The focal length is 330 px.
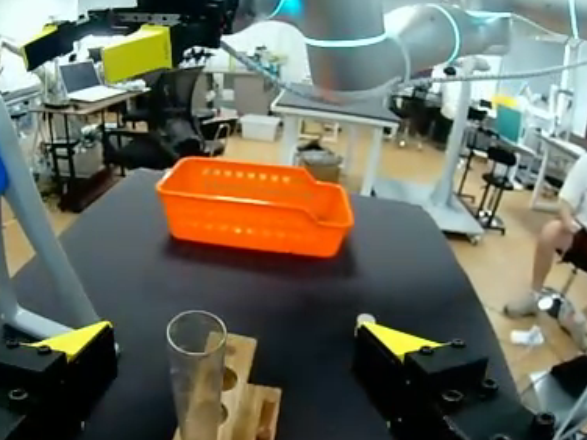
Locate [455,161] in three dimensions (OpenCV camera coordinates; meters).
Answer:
(1.237, -0.418, 2.272)

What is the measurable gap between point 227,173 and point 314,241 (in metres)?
0.210

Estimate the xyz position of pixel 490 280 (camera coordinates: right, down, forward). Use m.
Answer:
(1.279, 0.385, 1.829)

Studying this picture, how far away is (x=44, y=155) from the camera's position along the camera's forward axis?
225.5 cm

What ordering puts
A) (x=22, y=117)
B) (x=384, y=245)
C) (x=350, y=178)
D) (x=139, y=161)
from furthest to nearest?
1. (x=22, y=117)
2. (x=350, y=178)
3. (x=139, y=161)
4. (x=384, y=245)

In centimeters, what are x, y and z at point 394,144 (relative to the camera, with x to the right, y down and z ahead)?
(137.7, -98.7, 424.1)

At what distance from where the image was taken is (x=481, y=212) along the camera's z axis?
253.0 centimetres

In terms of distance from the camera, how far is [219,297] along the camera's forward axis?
1.331ft

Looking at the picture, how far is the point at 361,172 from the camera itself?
3.133 metres

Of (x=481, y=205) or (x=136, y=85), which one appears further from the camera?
(x=481, y=205)

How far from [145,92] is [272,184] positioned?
194.8 cm

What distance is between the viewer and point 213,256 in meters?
0.476

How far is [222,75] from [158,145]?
271.2 centimetres

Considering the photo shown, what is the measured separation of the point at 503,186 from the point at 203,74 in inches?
134.77

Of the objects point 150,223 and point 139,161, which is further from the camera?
point 139,161

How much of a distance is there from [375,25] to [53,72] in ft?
8.975

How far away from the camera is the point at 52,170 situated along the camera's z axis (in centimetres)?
218.5

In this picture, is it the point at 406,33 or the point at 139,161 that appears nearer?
the point at 406,33

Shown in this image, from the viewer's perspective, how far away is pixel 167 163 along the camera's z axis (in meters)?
1.604

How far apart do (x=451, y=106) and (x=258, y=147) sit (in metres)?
2.624

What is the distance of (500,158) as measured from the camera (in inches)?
94.71

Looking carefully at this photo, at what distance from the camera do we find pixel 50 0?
3.691 m

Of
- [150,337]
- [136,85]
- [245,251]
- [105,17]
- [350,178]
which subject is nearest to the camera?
[105,17]
